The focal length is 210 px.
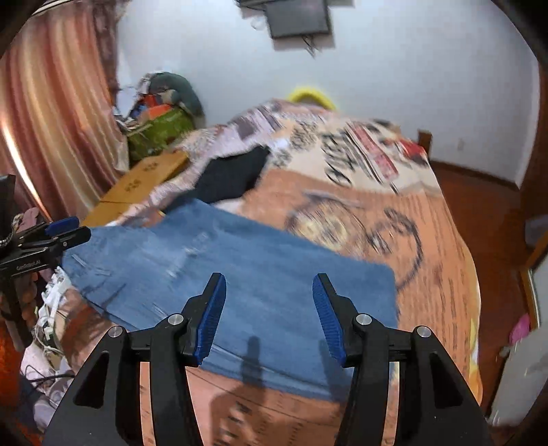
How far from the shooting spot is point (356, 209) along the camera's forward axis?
347mm

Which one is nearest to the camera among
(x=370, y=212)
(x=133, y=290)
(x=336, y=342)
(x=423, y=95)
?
(x=336, y=342)

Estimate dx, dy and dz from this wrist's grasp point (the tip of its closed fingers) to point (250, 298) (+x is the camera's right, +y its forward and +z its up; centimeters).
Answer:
(-1.9, 8.3, -3.7)

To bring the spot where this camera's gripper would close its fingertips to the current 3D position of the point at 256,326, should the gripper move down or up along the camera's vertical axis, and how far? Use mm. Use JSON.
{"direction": "down", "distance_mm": 57}

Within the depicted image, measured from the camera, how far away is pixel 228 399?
4.96 inches

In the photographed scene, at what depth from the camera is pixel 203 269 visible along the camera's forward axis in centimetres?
24.8

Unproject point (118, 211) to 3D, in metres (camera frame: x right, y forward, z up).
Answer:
(-0.536, 0.624, 0.057)

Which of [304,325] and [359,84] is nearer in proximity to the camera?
[304,325]

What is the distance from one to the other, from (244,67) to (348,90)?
2.477 ft

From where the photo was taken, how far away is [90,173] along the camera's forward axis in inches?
46.94

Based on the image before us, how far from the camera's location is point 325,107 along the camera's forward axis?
1.26 meters

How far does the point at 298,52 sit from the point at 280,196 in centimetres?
130.5

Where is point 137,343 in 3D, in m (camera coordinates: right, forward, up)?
(-0.051, 0.062, -0.045)

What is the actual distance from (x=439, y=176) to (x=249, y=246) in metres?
1.67

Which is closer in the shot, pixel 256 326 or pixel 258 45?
pixel 256 326

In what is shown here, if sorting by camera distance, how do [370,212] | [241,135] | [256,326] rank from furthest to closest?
[241,135] → [370,212] → [256,326]

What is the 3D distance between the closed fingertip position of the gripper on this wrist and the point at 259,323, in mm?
82

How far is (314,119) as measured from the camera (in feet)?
2.09

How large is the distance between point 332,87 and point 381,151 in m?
1.05

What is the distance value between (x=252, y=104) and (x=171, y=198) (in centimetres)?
124.6

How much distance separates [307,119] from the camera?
63.8 centimetres

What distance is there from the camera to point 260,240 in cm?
27.8

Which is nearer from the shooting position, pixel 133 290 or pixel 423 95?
pixel 133 290

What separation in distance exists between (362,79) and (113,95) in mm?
2099

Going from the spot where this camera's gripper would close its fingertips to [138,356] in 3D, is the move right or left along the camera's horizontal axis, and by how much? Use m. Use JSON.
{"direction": "left", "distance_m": 0.052}

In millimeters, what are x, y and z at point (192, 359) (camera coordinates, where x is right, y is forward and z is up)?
(-26, 61, -46)

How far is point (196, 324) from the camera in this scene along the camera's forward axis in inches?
2.92
